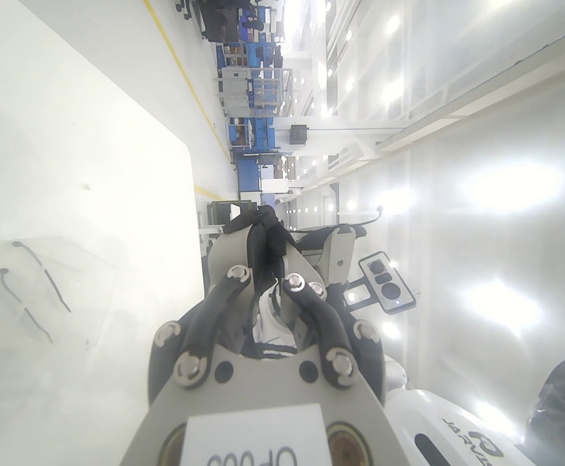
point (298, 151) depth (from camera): 5.90 metres
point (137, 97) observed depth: 1.62 metres
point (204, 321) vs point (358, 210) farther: point (358, 210)
